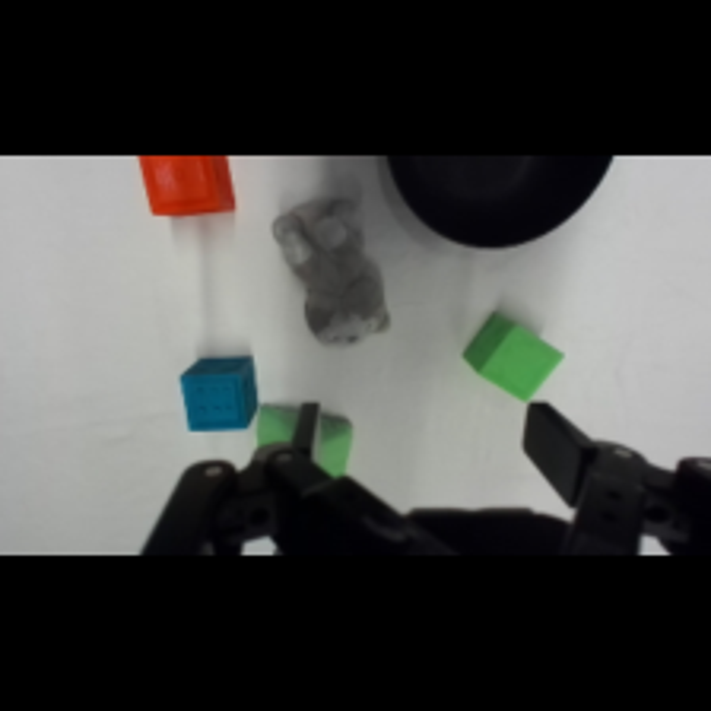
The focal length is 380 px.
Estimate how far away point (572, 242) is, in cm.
36.2
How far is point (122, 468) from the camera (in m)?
0.423
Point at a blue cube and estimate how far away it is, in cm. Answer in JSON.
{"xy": [220, 395], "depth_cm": 35.4}
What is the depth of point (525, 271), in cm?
36.8
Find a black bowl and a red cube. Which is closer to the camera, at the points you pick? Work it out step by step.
Black bowl: at (471, 201), depth ≈ 34.5 cm
Red cube: at (176, 185), depth ≈ 29.5 cm
Compare the depths: 29.5 < 34.5
Closer: red cube
